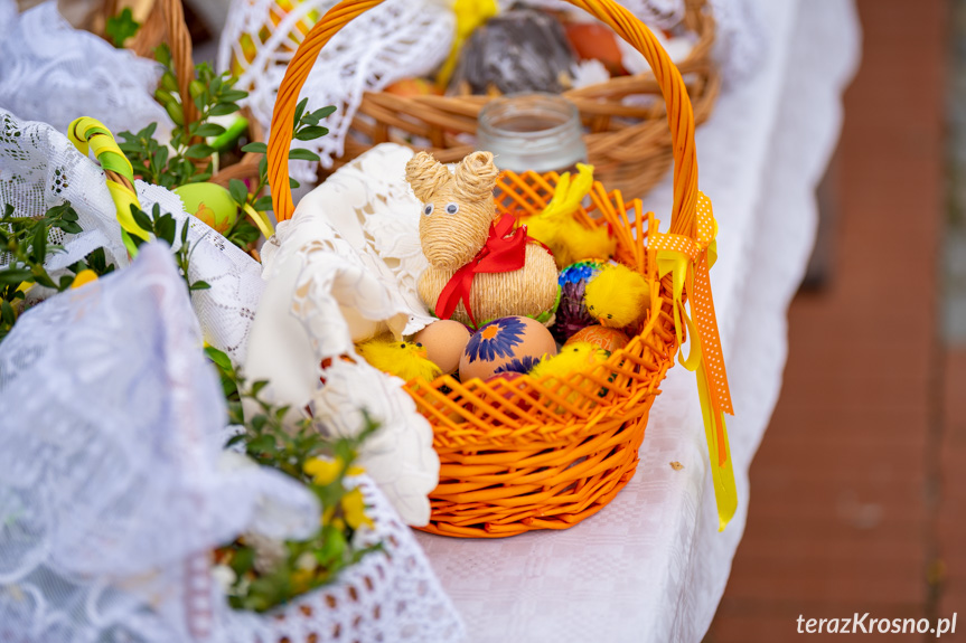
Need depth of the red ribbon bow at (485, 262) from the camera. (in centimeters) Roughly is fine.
75 cm
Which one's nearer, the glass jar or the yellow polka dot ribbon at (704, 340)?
the yellow polka dot ribbon
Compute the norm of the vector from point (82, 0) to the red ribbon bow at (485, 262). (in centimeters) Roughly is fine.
56 cm
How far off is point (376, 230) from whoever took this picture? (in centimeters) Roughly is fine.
81 cm
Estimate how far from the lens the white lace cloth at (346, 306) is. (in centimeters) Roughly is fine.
69 cm
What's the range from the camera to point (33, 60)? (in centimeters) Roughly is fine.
90 cm
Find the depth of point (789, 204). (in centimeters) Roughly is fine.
115 cm
